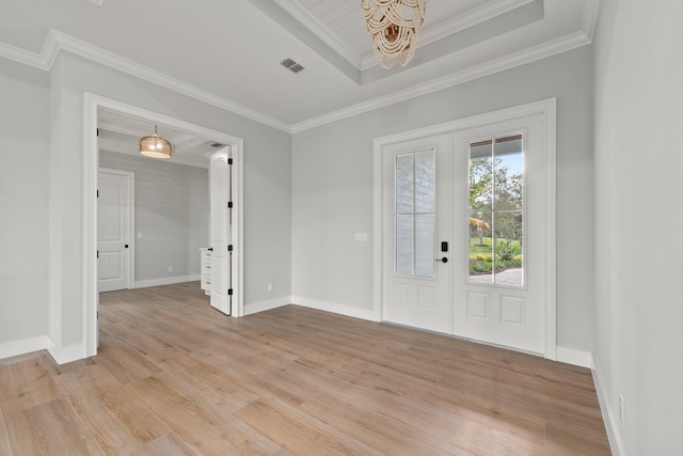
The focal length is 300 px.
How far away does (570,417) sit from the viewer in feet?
6.38

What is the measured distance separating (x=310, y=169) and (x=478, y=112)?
8.42ft

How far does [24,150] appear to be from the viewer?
9.78 feet

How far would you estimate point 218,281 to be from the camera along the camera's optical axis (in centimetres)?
456

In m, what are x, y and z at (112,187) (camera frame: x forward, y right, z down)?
(6.18, -4.78, -0.85)

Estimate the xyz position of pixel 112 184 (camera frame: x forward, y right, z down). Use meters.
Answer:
(6.18, -4.78, -0.91)

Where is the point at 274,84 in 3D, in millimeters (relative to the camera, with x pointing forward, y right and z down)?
(3607, -813, -1744)

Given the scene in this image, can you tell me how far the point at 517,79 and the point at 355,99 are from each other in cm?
190

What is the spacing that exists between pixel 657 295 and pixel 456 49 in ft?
9.01

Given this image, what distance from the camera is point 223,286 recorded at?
4395mm

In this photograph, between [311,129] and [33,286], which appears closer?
[33,286]

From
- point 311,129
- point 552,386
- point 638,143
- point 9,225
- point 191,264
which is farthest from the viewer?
point 191,264

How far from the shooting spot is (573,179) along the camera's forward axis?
8.86ft

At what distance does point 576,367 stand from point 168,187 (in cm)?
795

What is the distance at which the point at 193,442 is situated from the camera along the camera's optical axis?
1.72 meters

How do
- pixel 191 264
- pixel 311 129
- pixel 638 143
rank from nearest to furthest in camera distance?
pixel 638 143 → pixel 311 129 → pixel 191 264

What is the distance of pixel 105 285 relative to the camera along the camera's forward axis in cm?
602

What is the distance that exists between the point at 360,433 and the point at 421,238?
2331mm

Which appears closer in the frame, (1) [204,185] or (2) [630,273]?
(2) [630,273]

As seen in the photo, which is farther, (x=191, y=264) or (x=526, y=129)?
(x=191, y=264)

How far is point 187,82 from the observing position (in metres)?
3.56

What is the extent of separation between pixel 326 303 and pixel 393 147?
2484 millimetres

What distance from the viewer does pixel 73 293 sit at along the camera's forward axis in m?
2.79
